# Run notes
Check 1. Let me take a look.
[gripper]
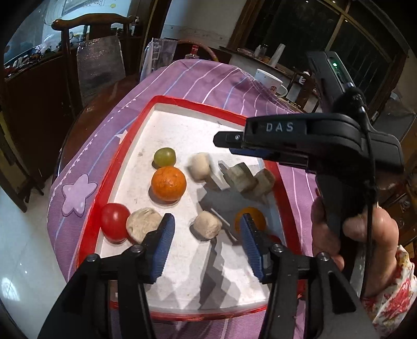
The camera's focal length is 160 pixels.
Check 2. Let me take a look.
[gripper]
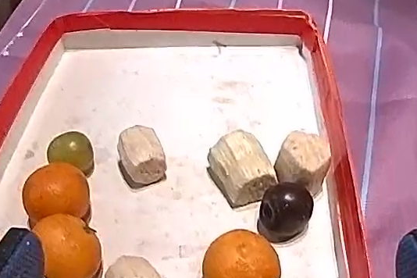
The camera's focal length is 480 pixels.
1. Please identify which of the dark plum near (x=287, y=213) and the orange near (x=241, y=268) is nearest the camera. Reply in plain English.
I'd say the orange.
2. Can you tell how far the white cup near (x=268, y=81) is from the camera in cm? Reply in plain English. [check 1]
43.2 centimetres from the camera.
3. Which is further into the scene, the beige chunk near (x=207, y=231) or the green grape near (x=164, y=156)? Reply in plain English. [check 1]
Probably the green grape.
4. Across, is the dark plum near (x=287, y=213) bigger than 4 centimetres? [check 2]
No.
